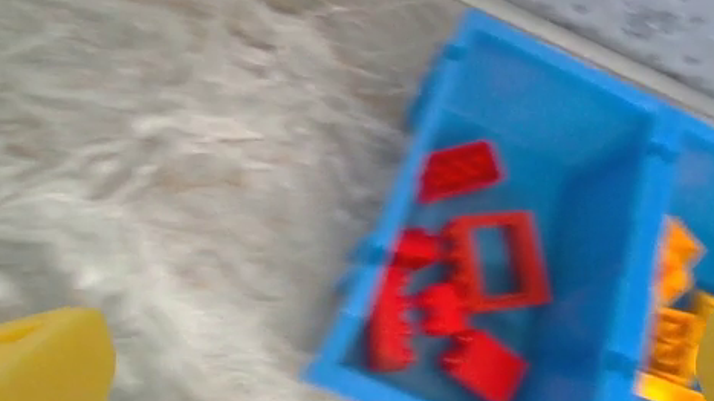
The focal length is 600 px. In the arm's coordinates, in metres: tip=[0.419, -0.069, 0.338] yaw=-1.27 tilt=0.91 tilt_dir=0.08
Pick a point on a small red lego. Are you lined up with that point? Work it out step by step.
Small red lego: pixel (477, 358)
Where the gripper would land, going straight down: (266, 384)
Gap right in the image ≈ 0.127 m
Gap up in the image ≈ 0.016 m
Image right, in the arm's axes = (cos(yaw), sin(yaw)) = (cos(-1.27), sin(-1.27)) = (0.296, -0.955)
Image up, in the arm's axes = (-sin(yaw), cos(yaw)) = (0.955, 0.296)
Move = gap right × image right + gap up × image up = 0.127 × (0.296, -0.955) + 0.016 × (0.955, 0.296) = (0.053, -0.117) m
Target = tip + move = (0.419, -0.069) + (0.053, -0.117) = (0.472, -0.186) m
Distance to move = √(0.053² + (-0.117)²) = 0.128 m
Lined up (within 0.02 m)? 0.128 ≥ 0.02, so no
